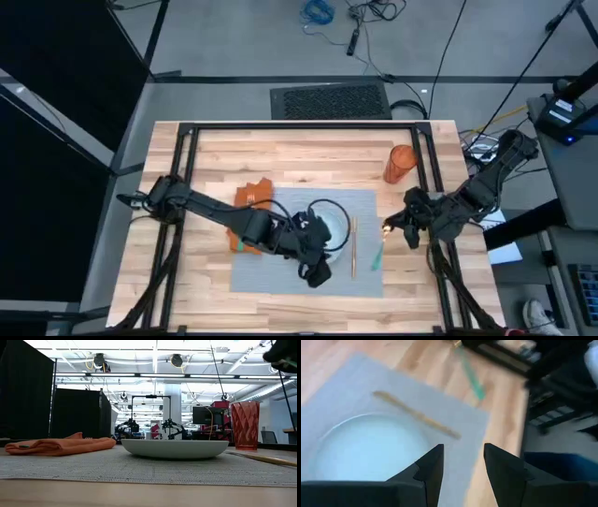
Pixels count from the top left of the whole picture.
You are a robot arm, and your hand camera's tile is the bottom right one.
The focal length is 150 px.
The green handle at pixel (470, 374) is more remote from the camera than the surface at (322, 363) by 10.1 cm.
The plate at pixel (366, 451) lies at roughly 28.0 cm from the camera.
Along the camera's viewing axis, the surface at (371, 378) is 33.7 cm out.
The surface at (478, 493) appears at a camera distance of 31.9 cm.
